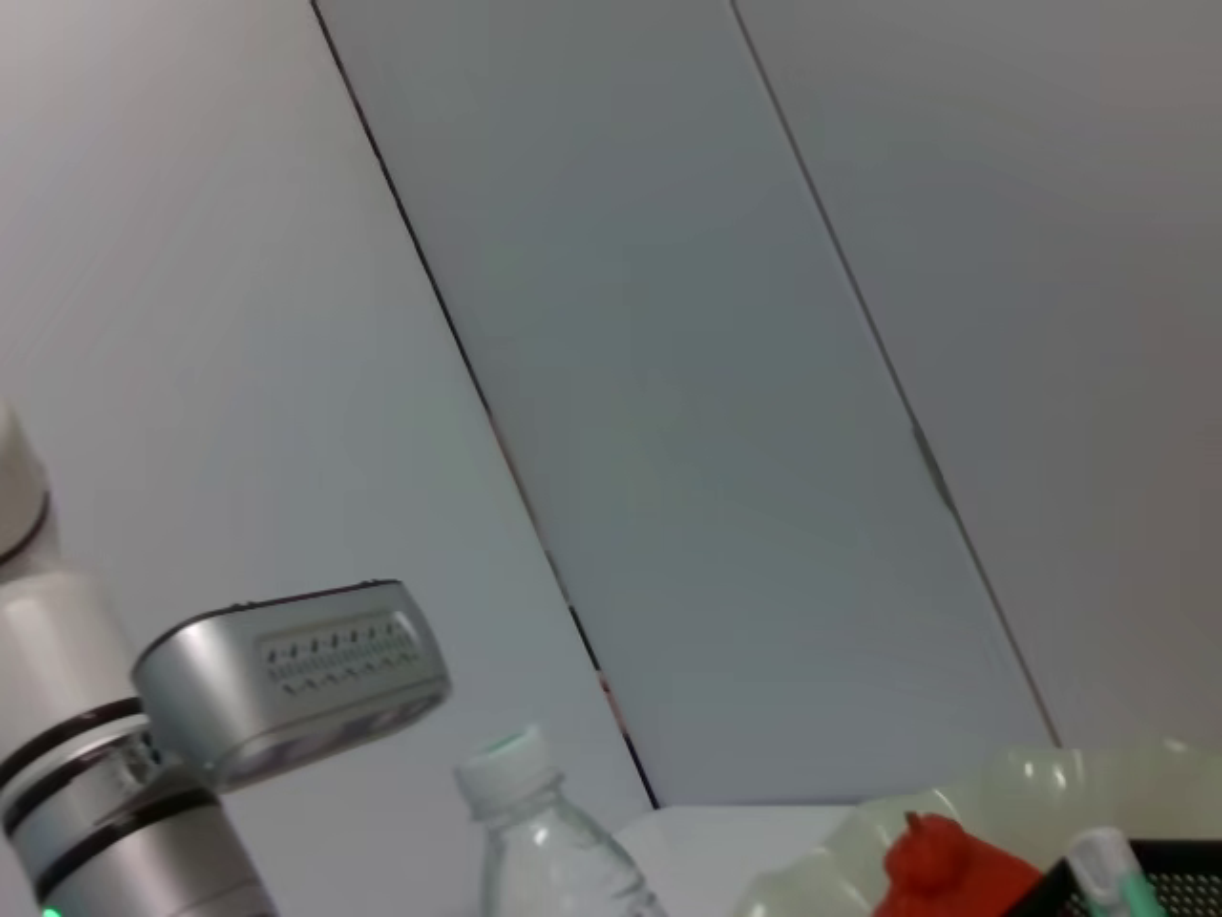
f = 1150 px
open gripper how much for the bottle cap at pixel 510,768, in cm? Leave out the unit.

1.9

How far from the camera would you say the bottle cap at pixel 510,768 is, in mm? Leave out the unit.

372

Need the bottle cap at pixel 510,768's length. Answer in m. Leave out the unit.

0.030

